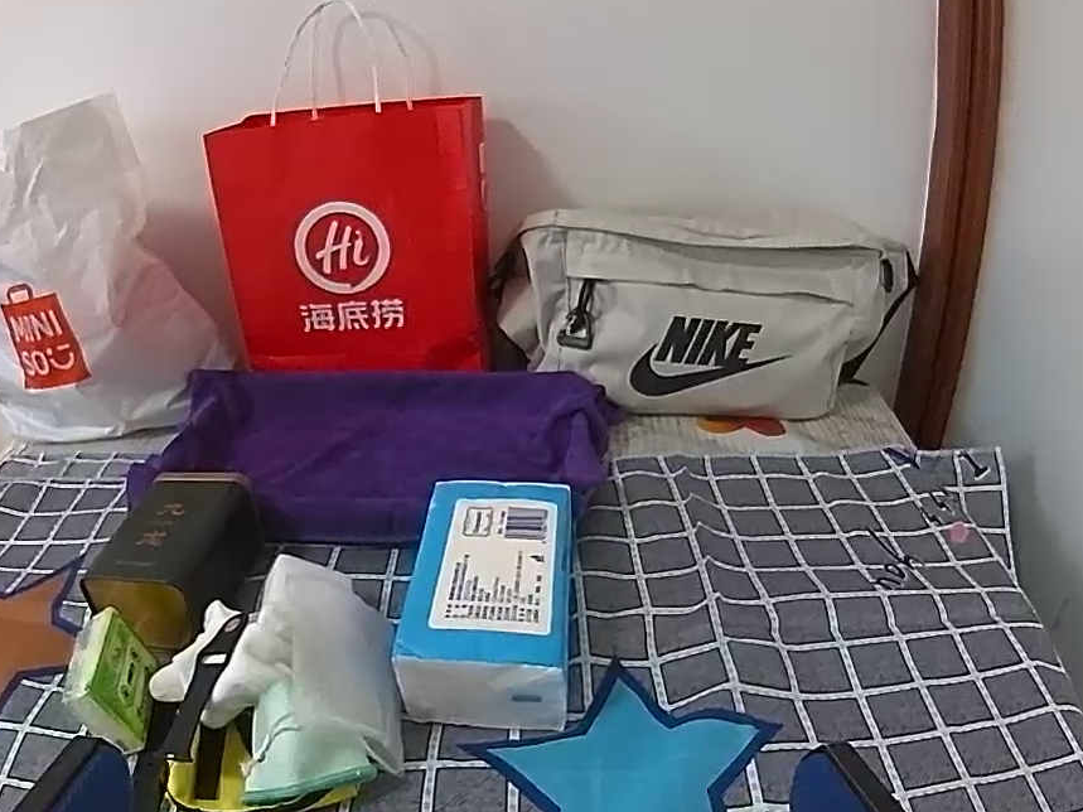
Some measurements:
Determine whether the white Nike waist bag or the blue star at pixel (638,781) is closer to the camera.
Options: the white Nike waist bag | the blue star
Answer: the blue star
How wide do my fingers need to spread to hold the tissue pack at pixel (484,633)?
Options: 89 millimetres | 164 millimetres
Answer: 89 millimetres
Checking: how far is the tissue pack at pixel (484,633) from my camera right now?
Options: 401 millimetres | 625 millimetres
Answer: 401 millimetres
